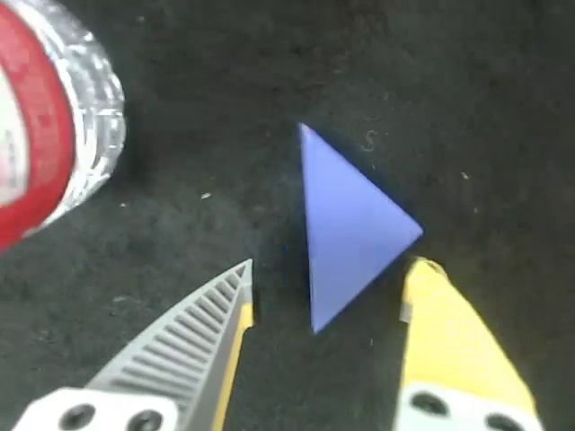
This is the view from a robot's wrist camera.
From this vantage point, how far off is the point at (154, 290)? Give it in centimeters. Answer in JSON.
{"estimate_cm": 13.9}
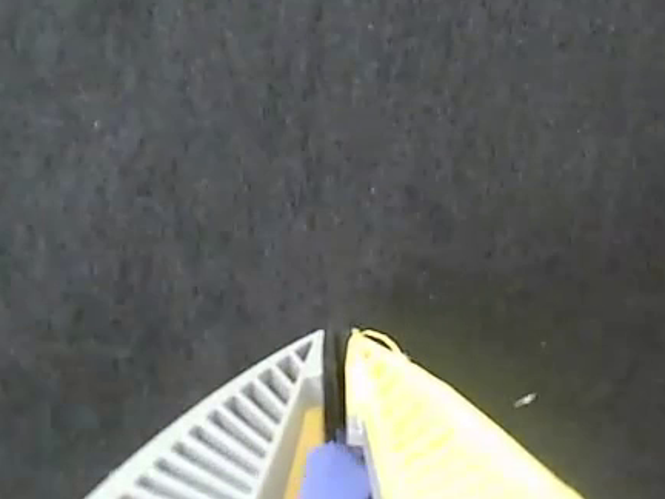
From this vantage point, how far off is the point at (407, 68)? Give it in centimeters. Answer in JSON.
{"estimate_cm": 13.6}
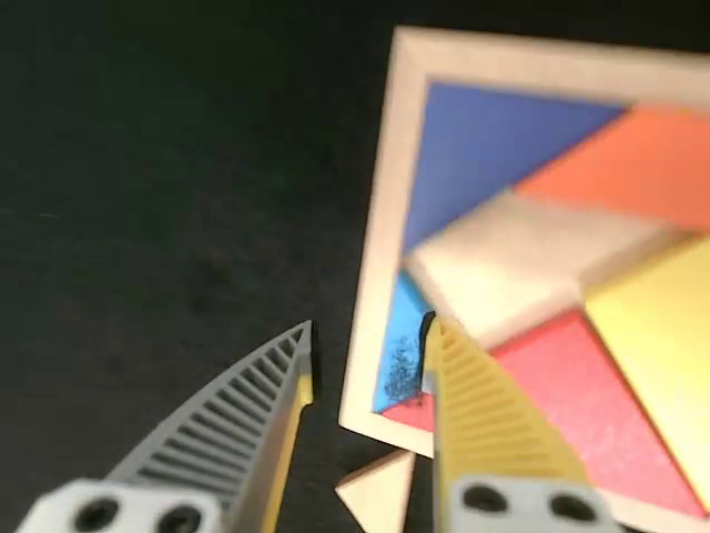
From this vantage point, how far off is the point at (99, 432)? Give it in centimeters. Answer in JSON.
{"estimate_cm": 22.3}
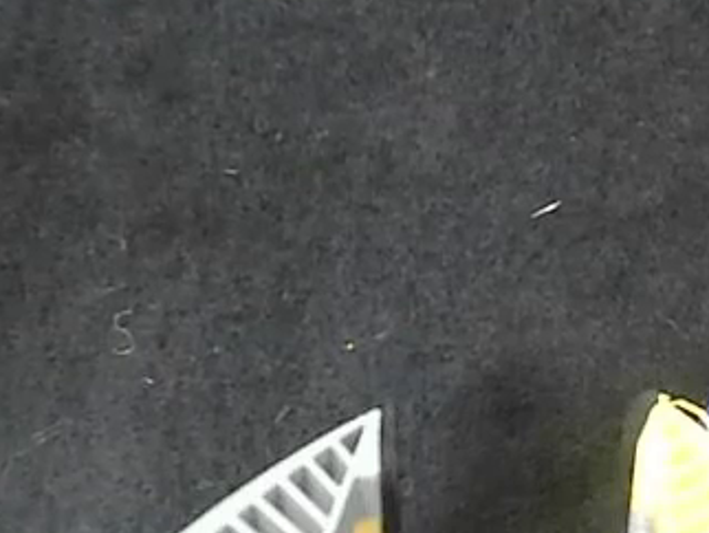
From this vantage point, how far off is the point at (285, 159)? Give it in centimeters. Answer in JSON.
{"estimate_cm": 15.2}
